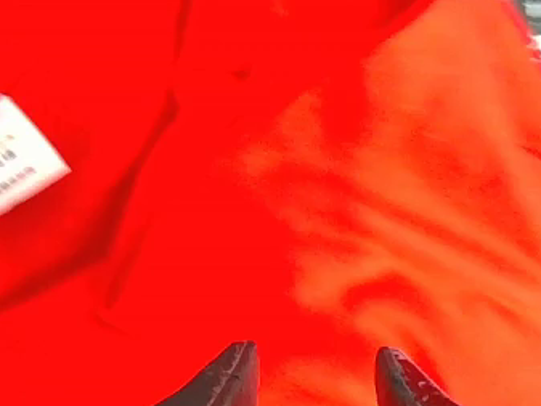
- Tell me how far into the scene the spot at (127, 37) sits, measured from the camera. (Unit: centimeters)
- 15.6 centimeters.
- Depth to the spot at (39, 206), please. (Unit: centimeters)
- 15.0 centimeters.
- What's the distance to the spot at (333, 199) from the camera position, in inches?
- 6.8 inches.
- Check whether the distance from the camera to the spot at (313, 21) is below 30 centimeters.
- Yes.
